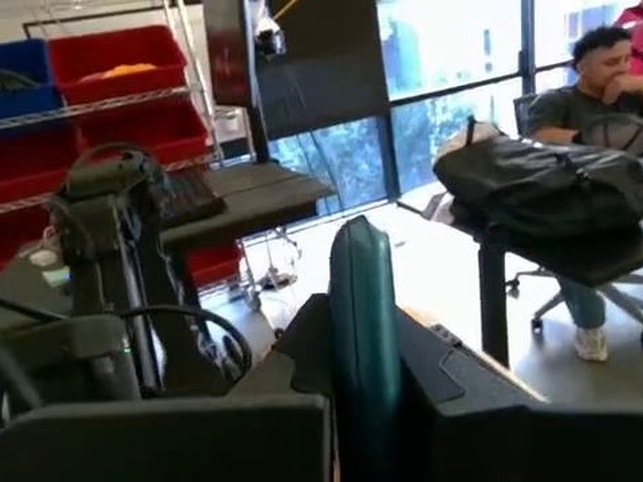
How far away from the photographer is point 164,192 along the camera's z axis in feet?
1.314

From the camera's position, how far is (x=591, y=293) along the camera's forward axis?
159.5cm

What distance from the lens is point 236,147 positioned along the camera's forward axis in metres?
2.663

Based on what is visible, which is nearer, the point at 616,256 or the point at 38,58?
the point at 616,256

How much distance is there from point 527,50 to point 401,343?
455.7cm

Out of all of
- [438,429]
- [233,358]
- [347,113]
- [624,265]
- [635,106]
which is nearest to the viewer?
[438,429]

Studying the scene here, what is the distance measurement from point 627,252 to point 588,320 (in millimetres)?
852

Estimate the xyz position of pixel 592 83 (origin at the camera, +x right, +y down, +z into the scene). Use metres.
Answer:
(1.121, -0.651, 1.776)

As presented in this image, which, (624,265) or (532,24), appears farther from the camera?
(532,24)

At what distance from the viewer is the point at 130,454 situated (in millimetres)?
36

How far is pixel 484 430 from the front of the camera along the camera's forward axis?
4.9 centimetres

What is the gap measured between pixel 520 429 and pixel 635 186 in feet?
3.814

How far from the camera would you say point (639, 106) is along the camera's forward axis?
1.649m

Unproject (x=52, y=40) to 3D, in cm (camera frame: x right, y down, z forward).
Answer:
(-133.7, -99.6, 211.0)

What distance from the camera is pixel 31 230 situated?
1902 millimetres

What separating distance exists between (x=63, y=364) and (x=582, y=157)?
1.140m

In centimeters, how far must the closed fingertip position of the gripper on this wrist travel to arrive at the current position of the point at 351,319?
3.6

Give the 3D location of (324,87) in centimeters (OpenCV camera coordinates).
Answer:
(2.5, -122.0, 342.4)

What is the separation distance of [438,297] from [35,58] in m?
2.326

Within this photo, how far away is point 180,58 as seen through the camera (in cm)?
223.8

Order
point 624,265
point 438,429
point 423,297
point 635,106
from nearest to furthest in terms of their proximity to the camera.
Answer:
point 438,429 < point 624,265 < point 635,106 < point 423,297

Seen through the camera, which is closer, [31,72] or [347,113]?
[31,72]

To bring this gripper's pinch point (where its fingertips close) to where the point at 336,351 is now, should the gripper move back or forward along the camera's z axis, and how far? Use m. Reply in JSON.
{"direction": "back", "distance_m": 0.034}

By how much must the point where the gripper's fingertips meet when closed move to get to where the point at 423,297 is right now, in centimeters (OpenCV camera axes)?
(54.6, 29.0, 223.7)

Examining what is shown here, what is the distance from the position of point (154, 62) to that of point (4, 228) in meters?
1.153

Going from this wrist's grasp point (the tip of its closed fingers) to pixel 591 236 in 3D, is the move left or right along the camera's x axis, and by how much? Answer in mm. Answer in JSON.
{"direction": "right", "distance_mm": 619}

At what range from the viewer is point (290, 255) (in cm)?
286.6
